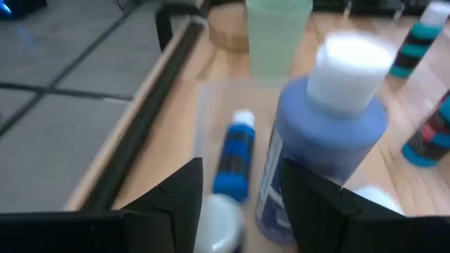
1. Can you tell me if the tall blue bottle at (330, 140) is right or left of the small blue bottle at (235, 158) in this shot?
right
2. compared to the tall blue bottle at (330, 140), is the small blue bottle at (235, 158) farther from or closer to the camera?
farther
